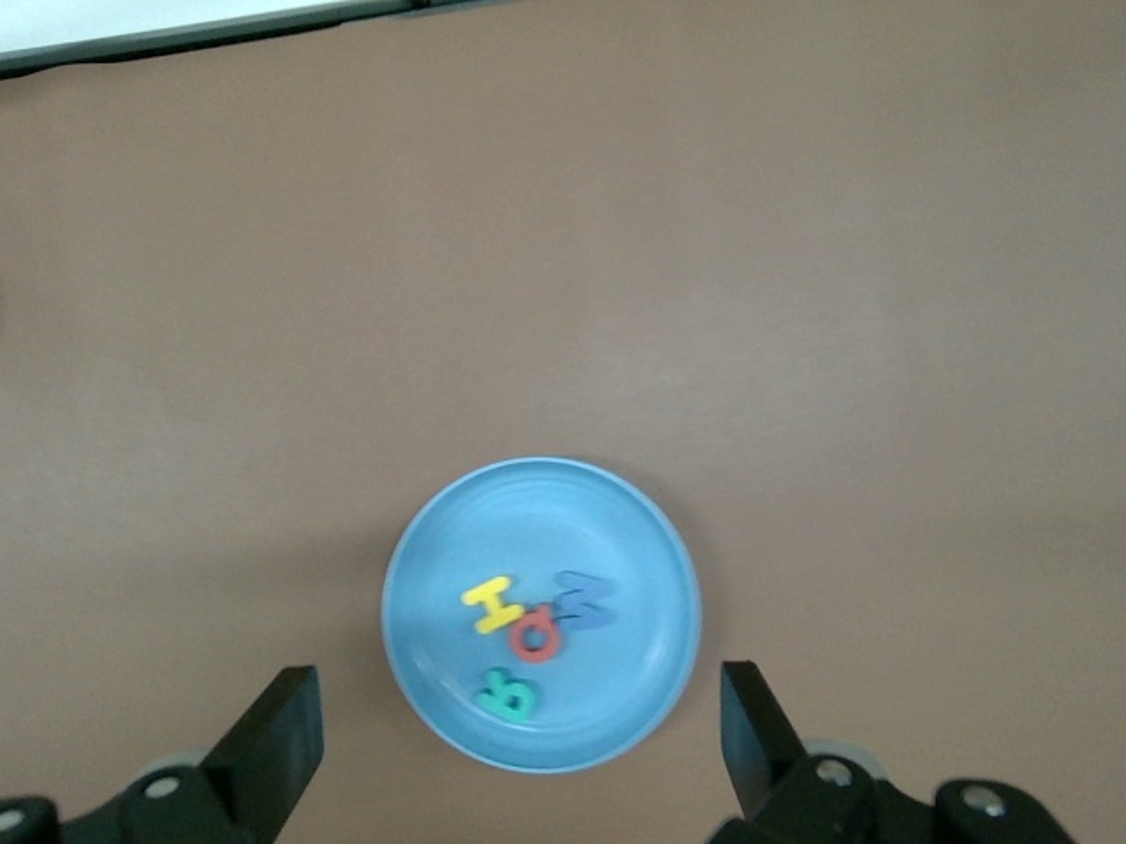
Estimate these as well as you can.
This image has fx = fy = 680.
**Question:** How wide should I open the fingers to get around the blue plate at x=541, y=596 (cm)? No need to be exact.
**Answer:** 20 cm

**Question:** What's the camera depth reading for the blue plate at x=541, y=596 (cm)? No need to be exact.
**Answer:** 44 cm

